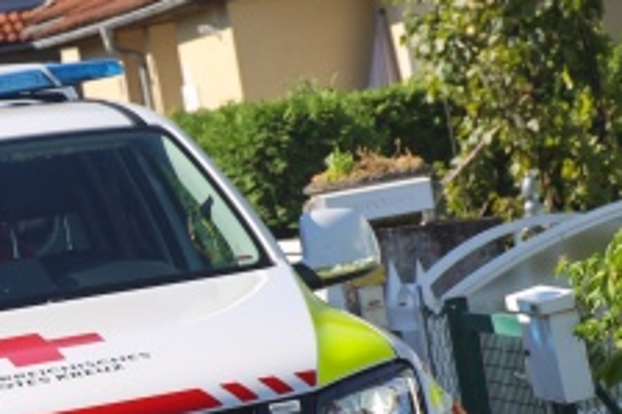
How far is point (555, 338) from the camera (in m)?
8.820
